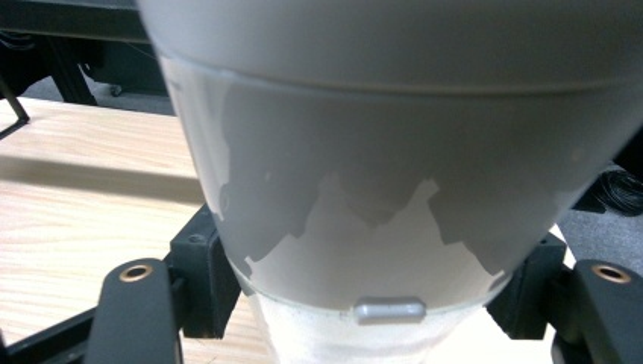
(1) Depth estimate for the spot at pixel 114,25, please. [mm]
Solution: 149 mm.
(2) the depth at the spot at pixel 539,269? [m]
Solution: 0.073 m.
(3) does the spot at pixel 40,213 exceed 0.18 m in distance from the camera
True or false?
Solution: True.
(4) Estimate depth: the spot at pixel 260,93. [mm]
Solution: 38 mm.
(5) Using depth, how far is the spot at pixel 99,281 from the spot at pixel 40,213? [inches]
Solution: 4.5 in.
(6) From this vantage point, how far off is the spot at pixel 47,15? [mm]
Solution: 152 mm.
